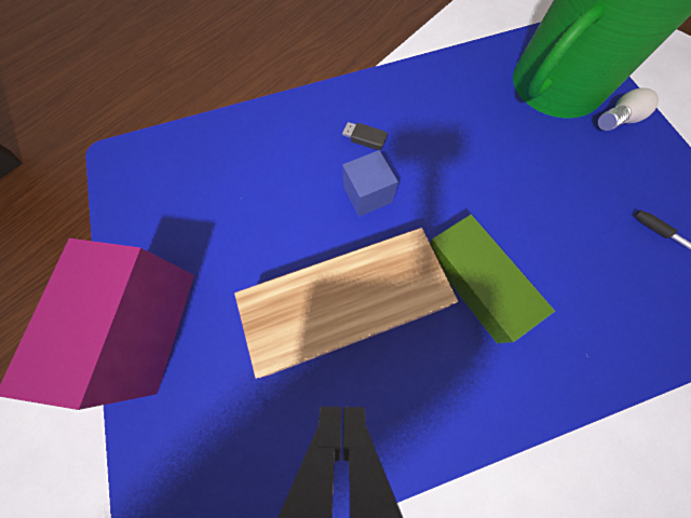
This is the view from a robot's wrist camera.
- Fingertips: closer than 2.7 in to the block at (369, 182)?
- No
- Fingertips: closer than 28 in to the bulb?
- Yes
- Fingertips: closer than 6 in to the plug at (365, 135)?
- No
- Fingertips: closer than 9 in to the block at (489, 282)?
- Yes
